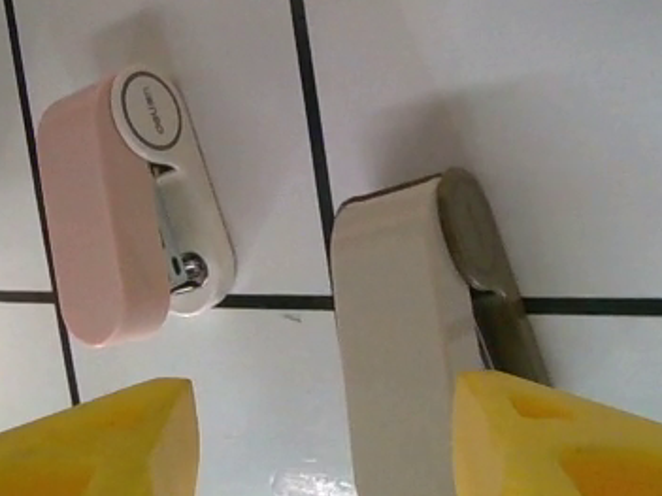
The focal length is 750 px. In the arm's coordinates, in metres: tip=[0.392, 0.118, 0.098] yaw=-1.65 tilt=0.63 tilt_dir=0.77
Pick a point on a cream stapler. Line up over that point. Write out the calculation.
Cream stapler: pixel (429, 308)
Spot straight below the gripper: (444, 311)
Offset right in the picture ≈ -0.003 m
Offset up in the picture ≈ 0.001 m
Picture right, in the arm's axes = (cos(yaw), sin(yaw)) = (cos(-1.65), sin(-1.65)) = (-0.079, -0.997)
Picture up, in the arm's axes = (-sin(yaw), cos(yaw)) = (0.997, -0.079)
Move = offset right × picture right + offset up × picture up = -0.003 × (-0.079, -0.997) + 0.001 × (0.997, -0.079) = (0.001, 0.003) m
Goal = tip + move = (0.392, 0.118) + (0.001, 0.003) = (0.393, 0.121) m
Distance to move = √(0.001² + 0.003²) = 0.003 m
Lined up before moving (within 0.02 m)? 0.003 < 0.02, so yes
